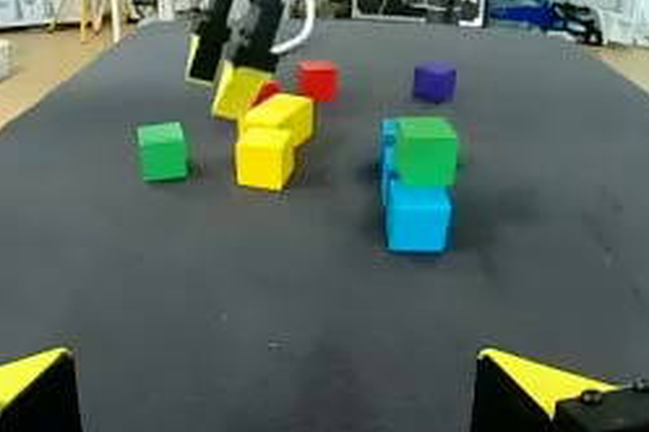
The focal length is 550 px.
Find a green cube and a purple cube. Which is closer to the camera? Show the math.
Green cube: pixel (426, 144), depth ≈ 28.8 cm
Purple cube: pixel (431, 79), depth ≈ 50.5 cm
Comparison: 28.8 < 50.5
Closer to the camera: green cube
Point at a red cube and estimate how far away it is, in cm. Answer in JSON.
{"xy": [316, 79], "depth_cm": 50.4}
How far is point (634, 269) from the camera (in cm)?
27.0
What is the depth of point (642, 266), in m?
0.27
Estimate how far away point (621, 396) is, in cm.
6.9
